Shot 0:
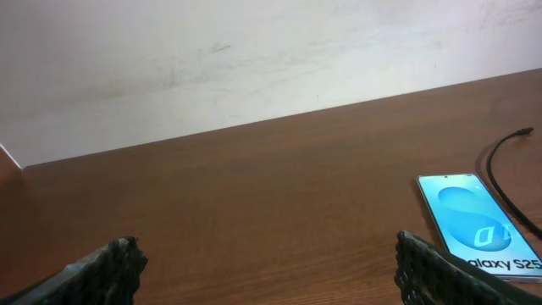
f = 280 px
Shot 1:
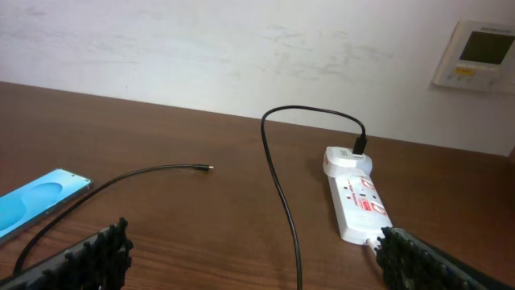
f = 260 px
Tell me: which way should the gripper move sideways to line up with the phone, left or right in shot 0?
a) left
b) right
b
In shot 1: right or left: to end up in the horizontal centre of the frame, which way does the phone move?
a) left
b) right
b
